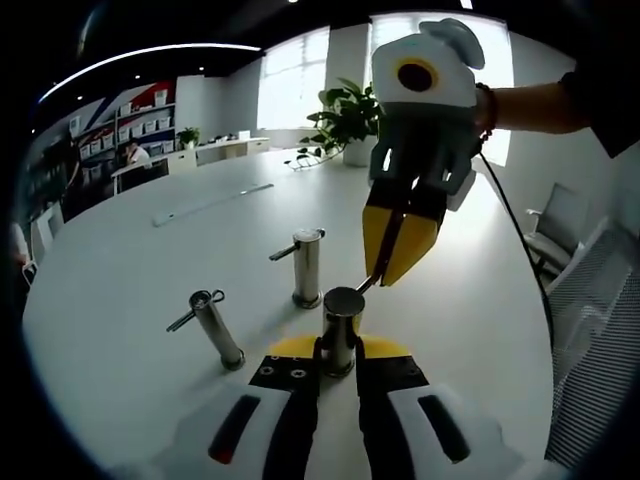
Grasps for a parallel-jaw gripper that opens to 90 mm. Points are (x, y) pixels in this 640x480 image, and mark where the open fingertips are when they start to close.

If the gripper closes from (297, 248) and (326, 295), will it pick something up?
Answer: Yes

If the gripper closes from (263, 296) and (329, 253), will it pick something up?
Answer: Yes

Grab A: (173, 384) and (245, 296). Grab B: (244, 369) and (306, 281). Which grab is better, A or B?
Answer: A

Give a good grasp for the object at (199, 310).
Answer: [[185, 372], [235, 307]]

